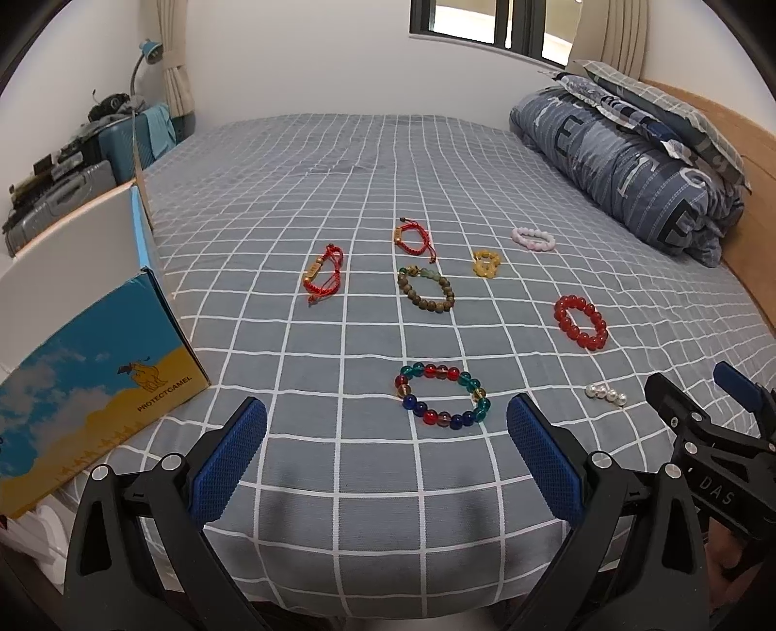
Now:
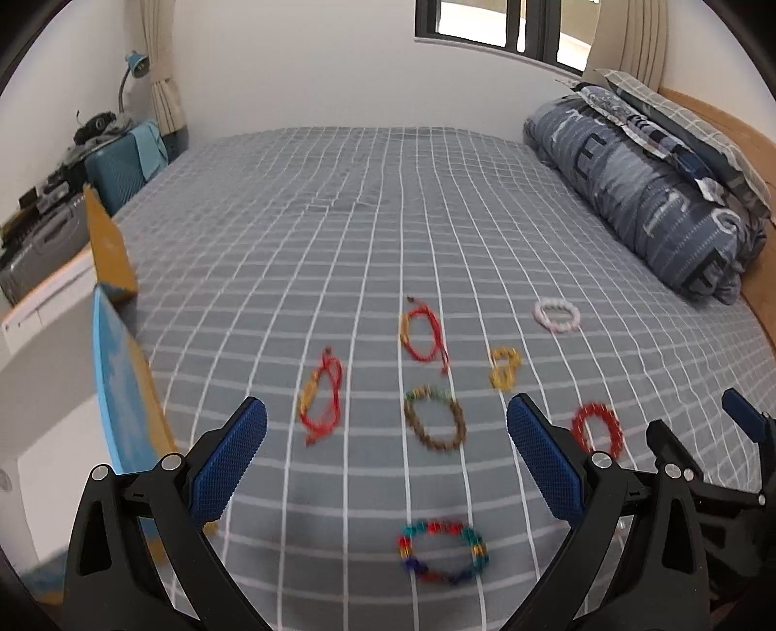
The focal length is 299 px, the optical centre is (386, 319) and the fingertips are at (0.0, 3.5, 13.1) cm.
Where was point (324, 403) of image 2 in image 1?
[327, 276]
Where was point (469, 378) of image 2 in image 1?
[455, 268]
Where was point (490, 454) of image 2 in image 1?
[479, 321]
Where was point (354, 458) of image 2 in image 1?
[352, 315]
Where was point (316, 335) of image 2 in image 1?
[320, 239]
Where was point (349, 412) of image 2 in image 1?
[348, 283]
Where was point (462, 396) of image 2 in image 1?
[449, 276]
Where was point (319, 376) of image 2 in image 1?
[323, 260]
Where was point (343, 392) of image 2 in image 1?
[343, 270]
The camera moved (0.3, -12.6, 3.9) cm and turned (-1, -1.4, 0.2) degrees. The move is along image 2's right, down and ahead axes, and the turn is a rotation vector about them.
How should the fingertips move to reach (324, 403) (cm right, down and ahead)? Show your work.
Same point in image 1: (327, 276)
Lens distortion: small
Without the rotation = (327, 276) rotated by (1, 1.4, -0.2) degrees = (334, 271)
Parallax in y = 271 - 403 = -132 px
Pixels from centre = 271 - 319 = -48 px
Depth = (focal length * move down - pixels from centre * move ahead) / parallax = (299 * (-12.6) - (-48) * 3.9) / (-132) = (-3767.4 - (-187.2)) / (-132) = -3580.2 / (-132) = 27.1 cm
Right of the camera ~ -5.8 cm
Down from the camera ~ 7.9 cm
Offset = (right, down, depth) - fingertips = (-5.8, 7.9, 27.1) - (0.0, 3.5, 13.1) = (-5.8, 4.4, 14.0) cm
Between the fingers? no
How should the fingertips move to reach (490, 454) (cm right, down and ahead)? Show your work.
Same point in image 1: (479, 321)
Lens distortion: too large to triangulate
Depth ~ 23.4 cm
Right of the camera ~ 9.2 cm
Down from the camera ~ 11.9 cm
Offset = (right, down, depth) - fingertips = (9.2, 11.9, 23.4) - (0.0, 3.5, 13.1) = (9.2, 8.4, 10.3) cm
Between the fingers? no
